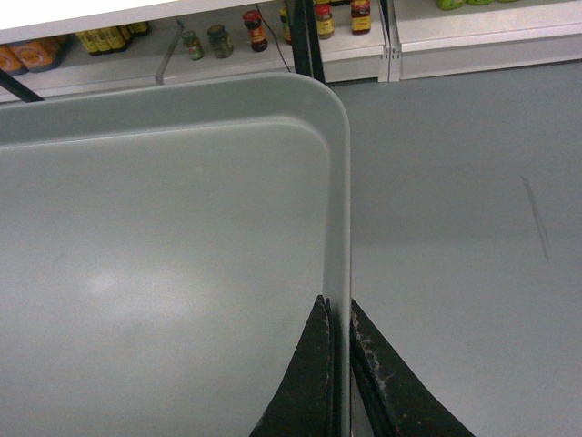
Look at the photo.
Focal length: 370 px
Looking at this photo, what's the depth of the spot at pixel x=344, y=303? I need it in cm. 8.9 centimeters
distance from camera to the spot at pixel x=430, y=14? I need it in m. 1.388 meters
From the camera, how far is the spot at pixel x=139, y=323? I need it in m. 0.110 meters
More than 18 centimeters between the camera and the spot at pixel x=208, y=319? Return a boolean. false
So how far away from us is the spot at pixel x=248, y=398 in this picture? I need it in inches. 3.7 inches
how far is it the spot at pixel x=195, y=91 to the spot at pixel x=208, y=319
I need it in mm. 83 millimeters
